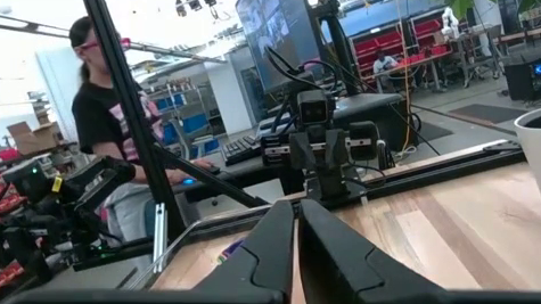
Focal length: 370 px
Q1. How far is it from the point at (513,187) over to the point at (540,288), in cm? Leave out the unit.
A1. 28.0

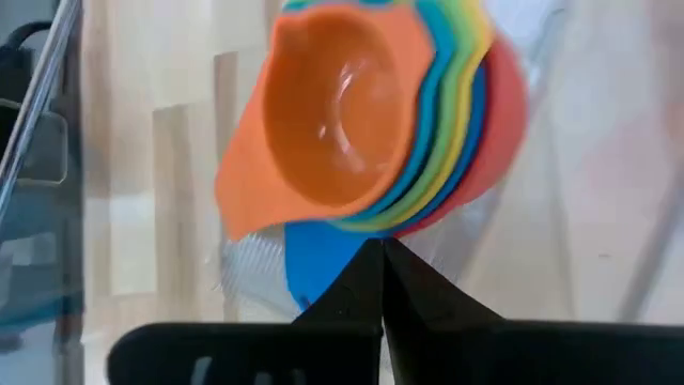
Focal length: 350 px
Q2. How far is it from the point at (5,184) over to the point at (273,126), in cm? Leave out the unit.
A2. 17.7

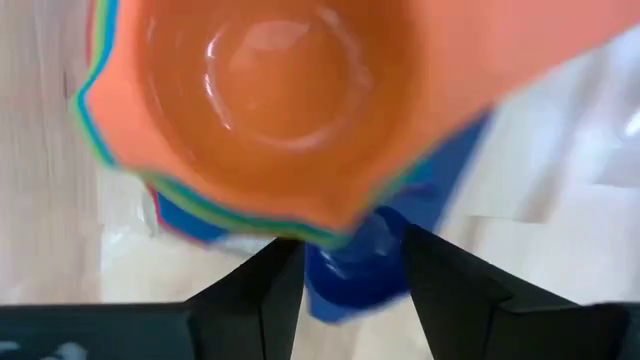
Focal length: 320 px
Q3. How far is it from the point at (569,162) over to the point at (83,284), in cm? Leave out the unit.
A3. 24.3

